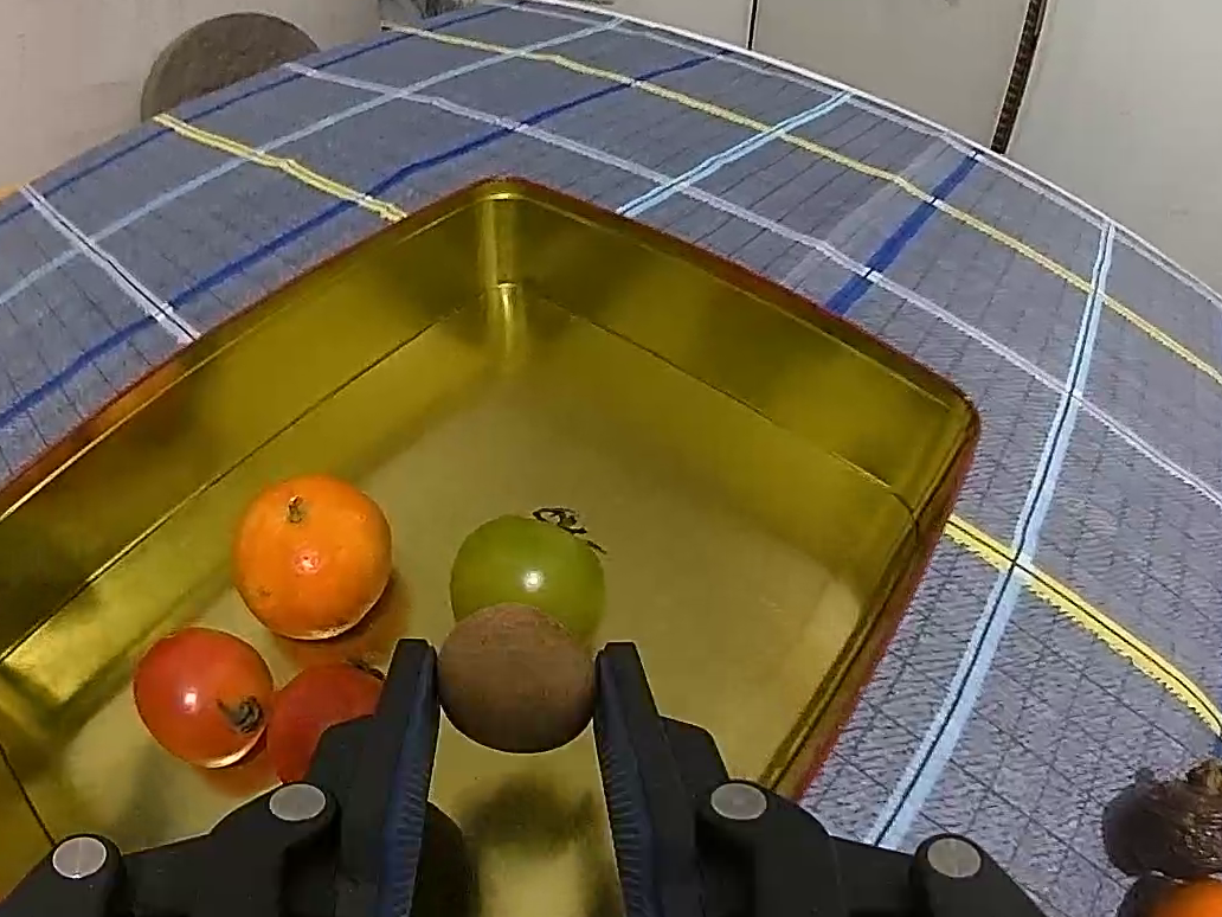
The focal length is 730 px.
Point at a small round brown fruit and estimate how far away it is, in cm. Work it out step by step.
Position in the image: (514, 674)
Edges: (516, 603), (516, 752)
Size in the image = 752 − 603 = 149 px
Actual size ≈ 2.4 cm
Depth = focal length × actual size ÷ size in the image = 730 × 2.4 ÷ 149 = 11.8 cm
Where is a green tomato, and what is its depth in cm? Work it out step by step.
Position in the image: (533, 562)
Edges: (454, 560), (604, 588)
Size in the image = √((604 − 454)² + (588 − 560)²) = 153 px
Actual size ≈ 3.4 cm
Depth = focal length × actual size ÷ size in the image = 730 × 3.4 ÷ 153 = 16.2 cm
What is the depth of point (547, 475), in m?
0.211
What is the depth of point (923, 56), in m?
0.659
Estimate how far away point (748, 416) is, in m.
0.223
